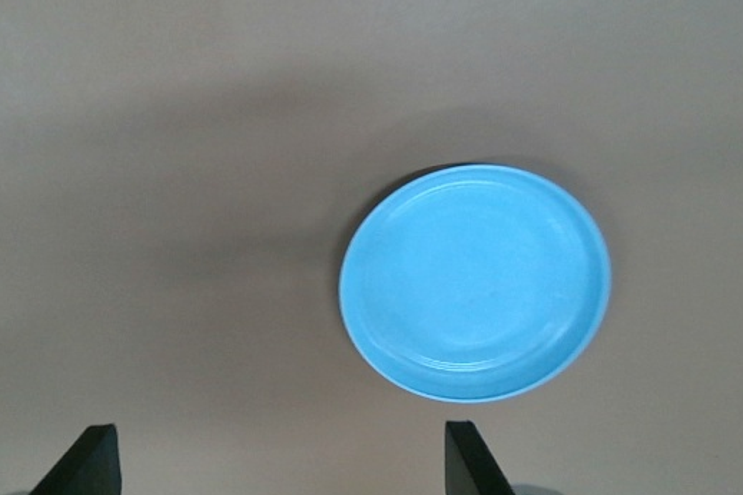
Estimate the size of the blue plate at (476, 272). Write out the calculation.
Real size: about 19.7 cm
Edge pixels: (340, 283), (609, 283)
Size in pixels = 609 - 340 = 269 px
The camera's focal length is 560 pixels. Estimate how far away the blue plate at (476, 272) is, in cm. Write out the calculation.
Distance = focal length * real size / size in pixels = 560 * 19.7 / 269 = 41.0 cm
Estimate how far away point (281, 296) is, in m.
0.454
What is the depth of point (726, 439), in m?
0.465
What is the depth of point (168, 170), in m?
0.425
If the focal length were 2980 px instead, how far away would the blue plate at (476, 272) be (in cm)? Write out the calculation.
Distance = focal length * real size / size in pixels = 2980 * 19.7 / 269 = 218.2 cm
